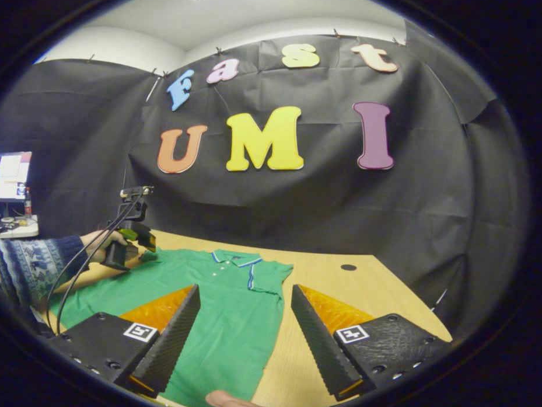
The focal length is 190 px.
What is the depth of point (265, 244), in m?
0.794
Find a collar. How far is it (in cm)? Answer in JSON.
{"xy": [221, 256], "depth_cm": 60.7}
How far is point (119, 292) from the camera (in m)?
0.314
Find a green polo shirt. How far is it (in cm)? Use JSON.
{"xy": [230, 345], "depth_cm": 22.0}
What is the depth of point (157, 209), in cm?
98.7
